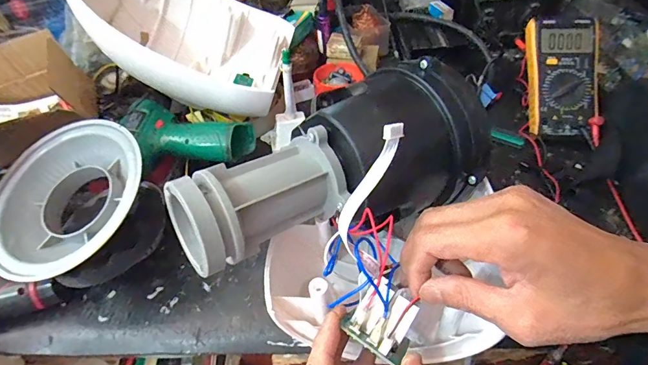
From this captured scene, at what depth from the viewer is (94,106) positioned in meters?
0.472

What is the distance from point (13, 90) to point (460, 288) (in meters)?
0.542

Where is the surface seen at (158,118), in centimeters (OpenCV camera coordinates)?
(-20.1, -7.9, 47.5)

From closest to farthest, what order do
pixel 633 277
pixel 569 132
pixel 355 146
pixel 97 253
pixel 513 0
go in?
pixel 633 277 → pixel 355 146 → pixel 97 253 → pixel 569 132 → pixel 513 0

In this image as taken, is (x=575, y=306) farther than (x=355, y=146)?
No

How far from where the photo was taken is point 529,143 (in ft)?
1.605

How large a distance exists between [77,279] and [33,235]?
71 millimetres

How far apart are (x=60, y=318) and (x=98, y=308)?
0.033 m

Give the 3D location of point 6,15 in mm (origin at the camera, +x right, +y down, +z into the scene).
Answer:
(-438, -231, 545)

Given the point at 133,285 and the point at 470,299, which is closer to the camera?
the point at 470,299

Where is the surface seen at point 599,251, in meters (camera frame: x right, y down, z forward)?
(0.152, 0.038, 0.206)

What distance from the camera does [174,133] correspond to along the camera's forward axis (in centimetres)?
45.3

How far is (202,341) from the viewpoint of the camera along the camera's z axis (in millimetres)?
365

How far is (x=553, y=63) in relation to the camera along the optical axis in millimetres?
493

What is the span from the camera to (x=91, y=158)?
40.6 centimetres

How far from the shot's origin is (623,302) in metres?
0.204

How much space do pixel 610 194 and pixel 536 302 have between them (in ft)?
0.977

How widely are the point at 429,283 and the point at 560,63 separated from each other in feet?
1.344

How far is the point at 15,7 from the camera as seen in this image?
549mm

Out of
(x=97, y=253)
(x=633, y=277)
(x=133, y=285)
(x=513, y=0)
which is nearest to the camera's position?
(x=633, y=277)

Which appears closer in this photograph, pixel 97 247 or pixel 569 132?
pixel 97 247

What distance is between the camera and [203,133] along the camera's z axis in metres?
0.448

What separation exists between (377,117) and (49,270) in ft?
0.981
